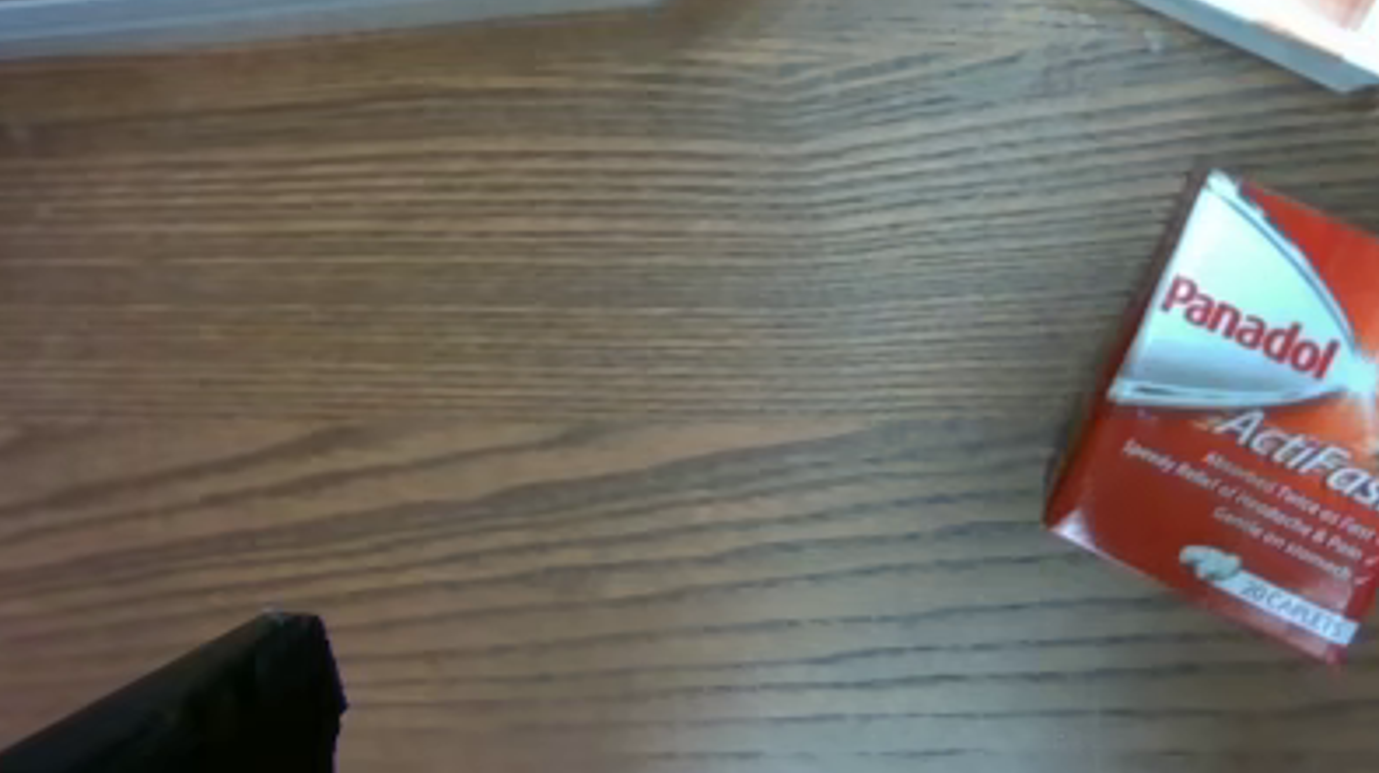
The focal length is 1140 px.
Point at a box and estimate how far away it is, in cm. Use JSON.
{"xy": [1303, 372], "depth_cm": 23.7}
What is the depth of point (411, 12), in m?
0.263
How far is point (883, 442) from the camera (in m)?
0.287
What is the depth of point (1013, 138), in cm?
27.4
